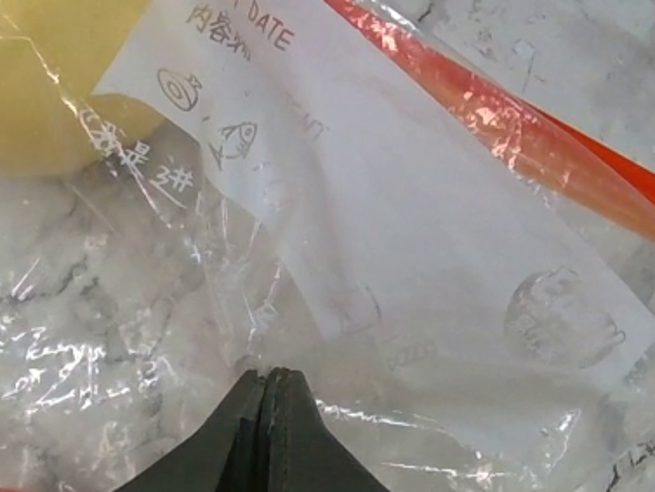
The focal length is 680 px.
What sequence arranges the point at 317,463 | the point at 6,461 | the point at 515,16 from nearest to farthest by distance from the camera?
the point at 317,463
the point at 6,461
the point at 515,16

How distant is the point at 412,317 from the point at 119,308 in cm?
8.5

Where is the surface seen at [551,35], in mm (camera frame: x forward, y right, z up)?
(253, 80, 75)

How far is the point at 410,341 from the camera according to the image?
0.183 m

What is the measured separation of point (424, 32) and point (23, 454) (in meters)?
0.186

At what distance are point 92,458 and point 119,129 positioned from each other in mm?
90

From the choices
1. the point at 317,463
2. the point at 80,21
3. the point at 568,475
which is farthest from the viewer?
the point at 568,475

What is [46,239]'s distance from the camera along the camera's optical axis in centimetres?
19.8

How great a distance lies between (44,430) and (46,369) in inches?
0.67

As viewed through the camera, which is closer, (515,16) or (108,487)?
(108,487)

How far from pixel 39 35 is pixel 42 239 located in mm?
64

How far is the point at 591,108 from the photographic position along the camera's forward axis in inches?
9.73

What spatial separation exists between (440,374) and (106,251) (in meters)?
0.103

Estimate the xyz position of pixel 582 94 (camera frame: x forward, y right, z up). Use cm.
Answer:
(24.8, 9.0, 5.3)

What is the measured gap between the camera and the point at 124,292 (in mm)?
198

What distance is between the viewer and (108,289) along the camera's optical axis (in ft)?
0.647

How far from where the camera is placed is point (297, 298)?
0.593 feet

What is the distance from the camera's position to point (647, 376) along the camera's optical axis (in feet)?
0.731

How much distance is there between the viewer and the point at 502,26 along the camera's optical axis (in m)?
0.250

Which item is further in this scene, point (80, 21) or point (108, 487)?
point (108, 487)

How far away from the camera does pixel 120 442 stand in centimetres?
18.6

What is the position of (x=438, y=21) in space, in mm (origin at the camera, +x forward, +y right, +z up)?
(245, 38, 78)

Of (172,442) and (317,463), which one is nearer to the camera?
(317,463)
